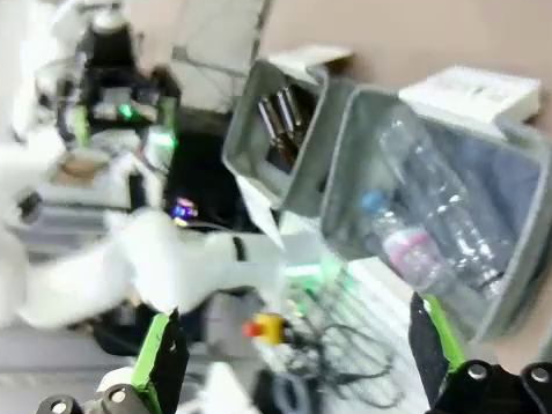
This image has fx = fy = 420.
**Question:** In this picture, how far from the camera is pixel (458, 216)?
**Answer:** 46.6cm

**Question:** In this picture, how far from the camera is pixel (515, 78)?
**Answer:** 39.5cm

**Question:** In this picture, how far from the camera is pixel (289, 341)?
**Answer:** 98.4cm

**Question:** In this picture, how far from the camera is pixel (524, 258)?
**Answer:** 32.5cm

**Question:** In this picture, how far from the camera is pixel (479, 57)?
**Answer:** 46.3cm

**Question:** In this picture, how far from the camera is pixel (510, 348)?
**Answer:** 40.6cm

